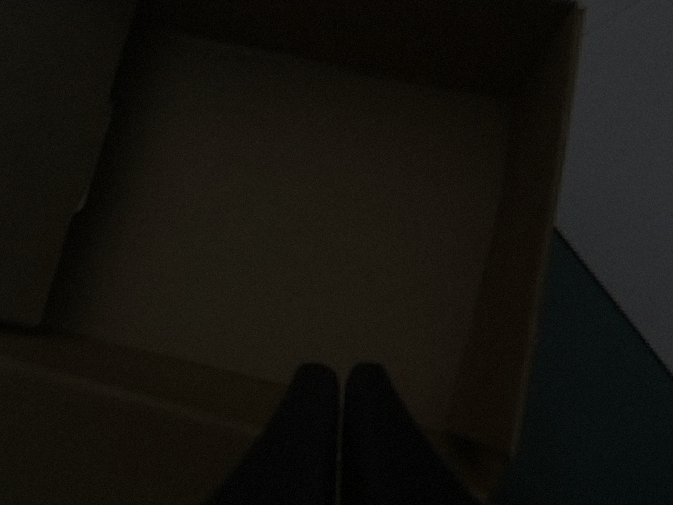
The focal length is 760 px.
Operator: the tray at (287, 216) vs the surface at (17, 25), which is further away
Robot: tray at (287, 216)
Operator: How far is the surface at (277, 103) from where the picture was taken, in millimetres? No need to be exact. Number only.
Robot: 386
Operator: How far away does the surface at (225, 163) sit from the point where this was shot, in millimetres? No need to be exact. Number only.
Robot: 382
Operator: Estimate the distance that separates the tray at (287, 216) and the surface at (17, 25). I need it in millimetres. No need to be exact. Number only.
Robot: 146
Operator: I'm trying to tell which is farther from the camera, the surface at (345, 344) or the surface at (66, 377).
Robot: surface at (345, 344)
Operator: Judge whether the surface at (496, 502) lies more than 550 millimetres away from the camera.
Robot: no
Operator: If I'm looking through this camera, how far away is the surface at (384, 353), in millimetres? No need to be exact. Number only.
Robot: 359
